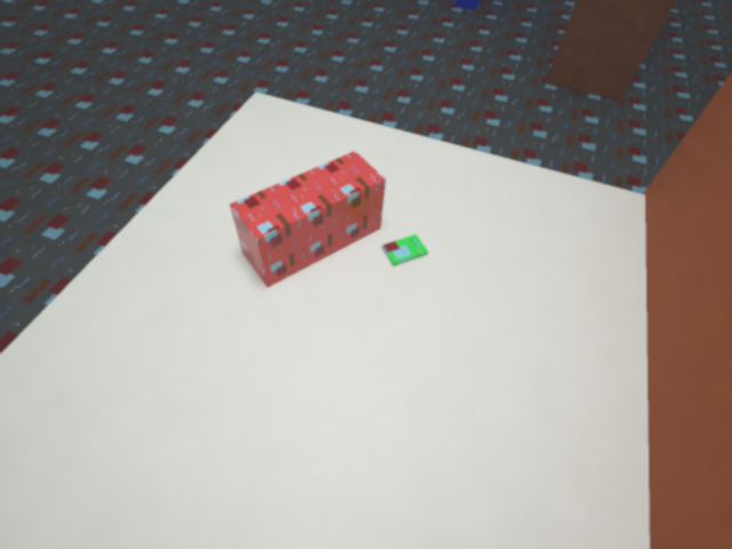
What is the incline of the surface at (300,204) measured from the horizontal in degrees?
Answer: 0
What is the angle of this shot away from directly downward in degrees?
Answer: 37
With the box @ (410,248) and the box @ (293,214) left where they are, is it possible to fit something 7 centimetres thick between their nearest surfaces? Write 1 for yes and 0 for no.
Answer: 0
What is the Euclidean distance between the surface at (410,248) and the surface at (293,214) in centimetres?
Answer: 22
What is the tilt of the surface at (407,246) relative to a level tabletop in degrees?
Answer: 0
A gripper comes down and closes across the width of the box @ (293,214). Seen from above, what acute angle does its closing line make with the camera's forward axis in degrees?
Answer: 36
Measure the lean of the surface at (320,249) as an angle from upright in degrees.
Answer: 0
